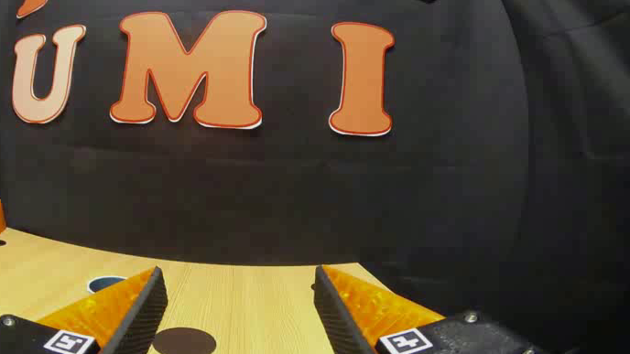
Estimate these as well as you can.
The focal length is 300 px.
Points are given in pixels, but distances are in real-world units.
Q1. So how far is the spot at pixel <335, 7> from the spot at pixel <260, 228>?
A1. It comes to 623 mm.

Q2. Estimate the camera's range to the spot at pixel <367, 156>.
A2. That's 670 mm.

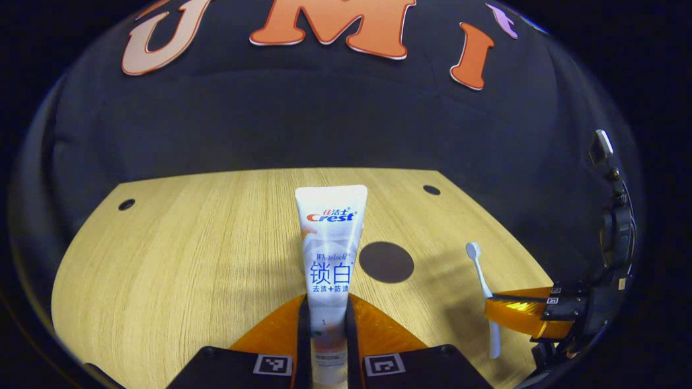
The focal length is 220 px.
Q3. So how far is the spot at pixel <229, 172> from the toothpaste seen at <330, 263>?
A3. It comes to 597 mm.

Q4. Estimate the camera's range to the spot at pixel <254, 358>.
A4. That's 53 mm.

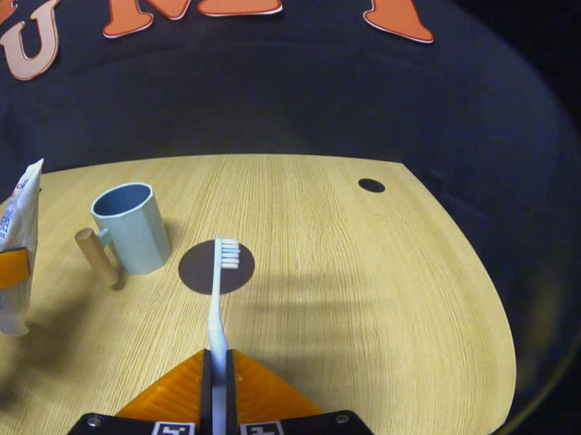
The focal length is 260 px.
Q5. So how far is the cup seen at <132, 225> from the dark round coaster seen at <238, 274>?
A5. It comes to 126 mm.

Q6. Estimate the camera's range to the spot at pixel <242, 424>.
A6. That's 56 mm.

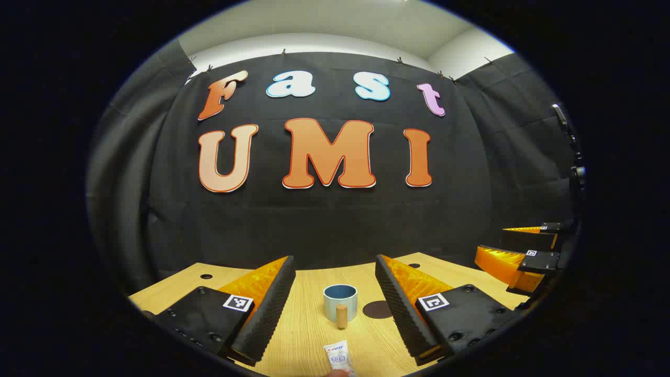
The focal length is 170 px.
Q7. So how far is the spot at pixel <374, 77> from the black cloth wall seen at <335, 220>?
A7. It comes to 891 mm.

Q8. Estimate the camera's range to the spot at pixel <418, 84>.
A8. That's 693 mm.

